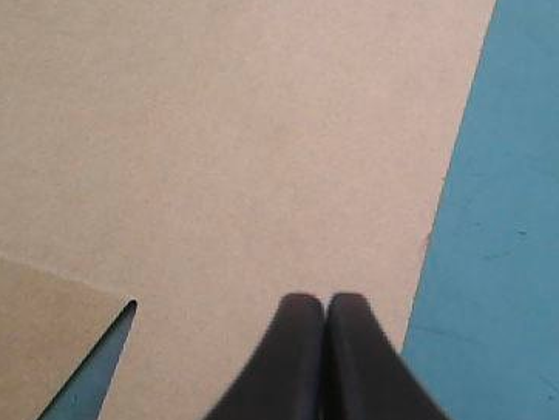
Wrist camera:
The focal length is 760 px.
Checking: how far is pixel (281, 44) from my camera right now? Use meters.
0.325

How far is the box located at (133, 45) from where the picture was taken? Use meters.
0.319

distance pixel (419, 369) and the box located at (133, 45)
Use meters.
0.175

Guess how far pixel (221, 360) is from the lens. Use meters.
0.289

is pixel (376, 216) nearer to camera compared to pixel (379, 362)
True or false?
False.

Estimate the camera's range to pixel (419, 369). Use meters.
0.297

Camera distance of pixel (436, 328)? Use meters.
0.302

